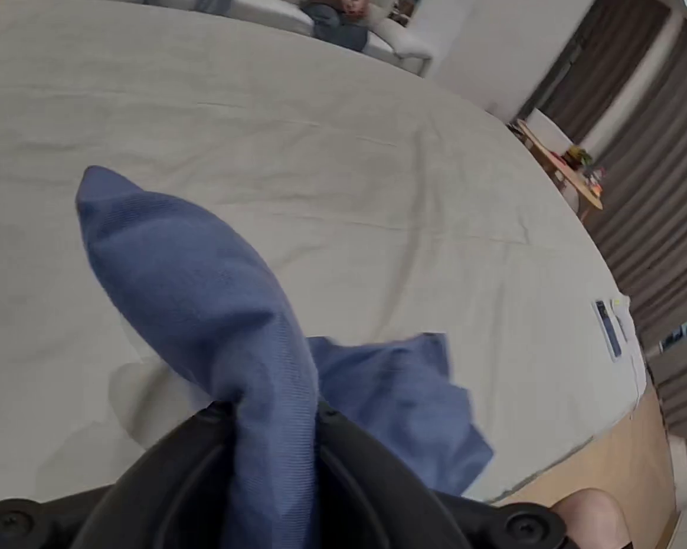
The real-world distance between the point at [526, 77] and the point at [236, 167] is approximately 92.8 inches.
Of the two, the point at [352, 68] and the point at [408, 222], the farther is the point at [352, 68].
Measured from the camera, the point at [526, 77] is 72.5 inches away.
